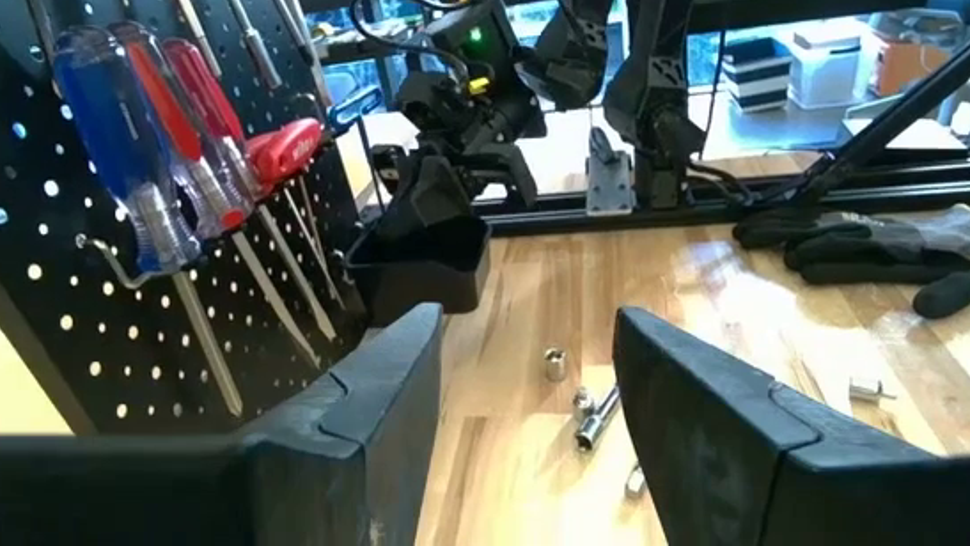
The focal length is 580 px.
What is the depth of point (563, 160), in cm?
85.2
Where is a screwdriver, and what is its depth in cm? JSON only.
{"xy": [98, 85], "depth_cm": 22.9}
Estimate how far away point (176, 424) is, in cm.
29.0
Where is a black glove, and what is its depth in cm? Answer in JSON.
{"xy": [962, 288], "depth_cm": 44.4}
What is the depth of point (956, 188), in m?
0.56
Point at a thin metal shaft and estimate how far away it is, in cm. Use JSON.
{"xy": [213, 353], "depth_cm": 30.2}
